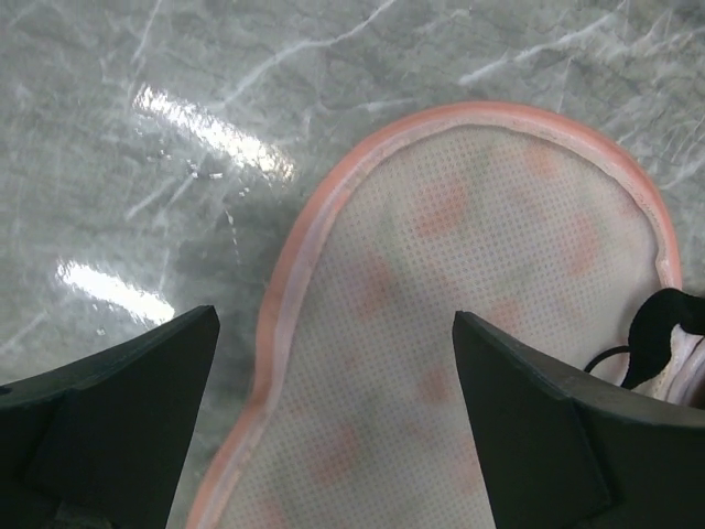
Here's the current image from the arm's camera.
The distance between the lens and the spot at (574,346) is 21.7 centimeters.
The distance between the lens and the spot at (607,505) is 6.4 centimeters.
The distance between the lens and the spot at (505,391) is 10.0 centimeters.
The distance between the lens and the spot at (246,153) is 17.3 centimeters.
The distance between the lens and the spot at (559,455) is 7.4 centimeters.
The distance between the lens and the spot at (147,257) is 17.1 centimeters.
